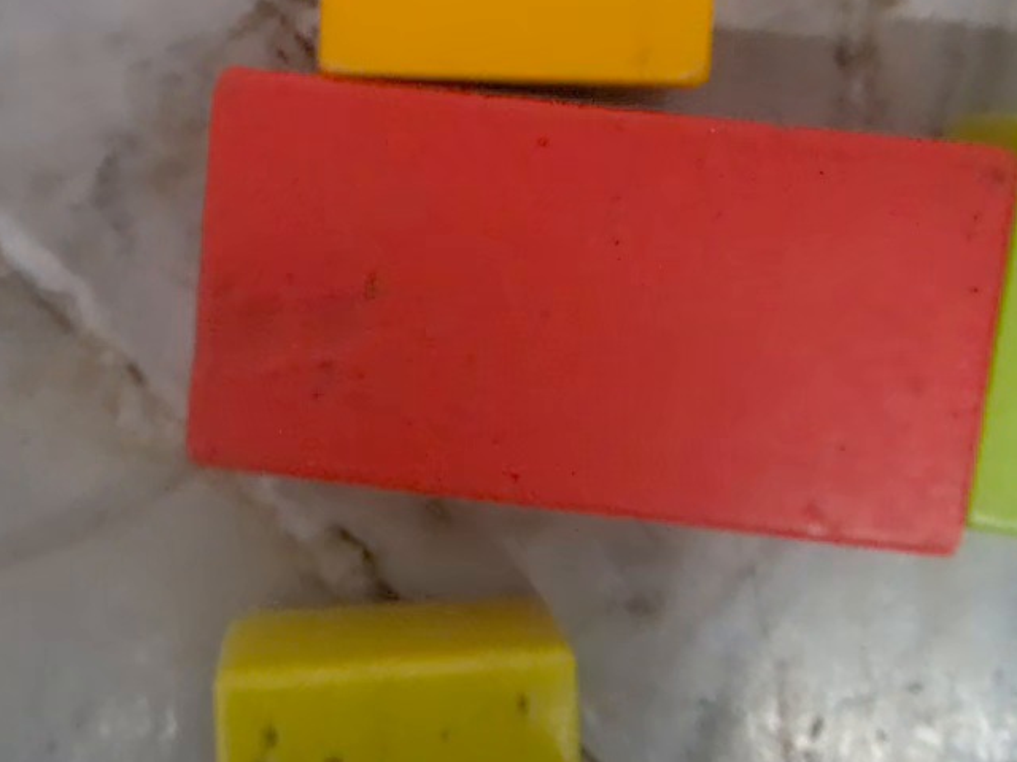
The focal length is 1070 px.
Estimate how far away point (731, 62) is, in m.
0.095
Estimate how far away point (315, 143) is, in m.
0.083
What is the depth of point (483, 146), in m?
0.083
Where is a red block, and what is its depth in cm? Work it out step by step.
Location: (537, 305)
Opposite edges: (203, 265), (991, 352)
Apparent size = √((991 - 203)² + (352 - 265)²) = 793 px
Actual size ≈ 6.1 cm
Distance = focal length · actual size / apparent size = 1070 · 6.1 / 793 = 8.2 cm
